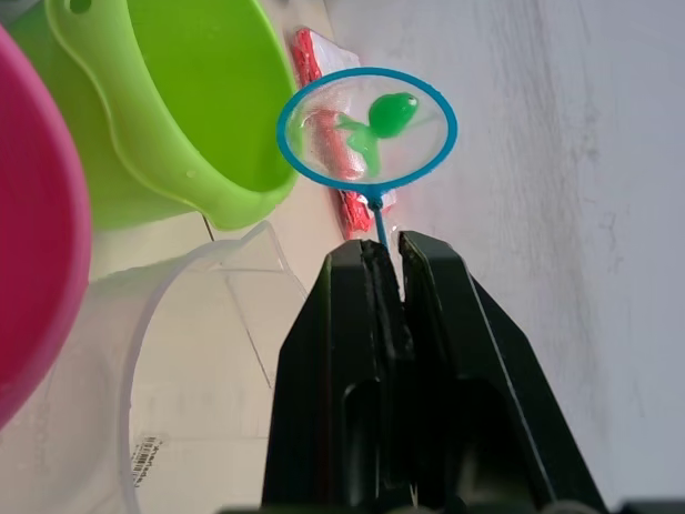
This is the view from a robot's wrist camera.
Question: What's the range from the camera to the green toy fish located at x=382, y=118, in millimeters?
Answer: 178 millimeters

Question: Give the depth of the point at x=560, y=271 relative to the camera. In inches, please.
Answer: 22.6 inches

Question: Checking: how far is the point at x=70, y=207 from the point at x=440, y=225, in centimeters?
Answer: 54.7 centimeters

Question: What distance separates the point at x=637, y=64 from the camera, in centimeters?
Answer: 50.3 centimeters

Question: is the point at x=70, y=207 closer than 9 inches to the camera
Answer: yep

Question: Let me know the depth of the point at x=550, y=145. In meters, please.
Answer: 0.534 meters

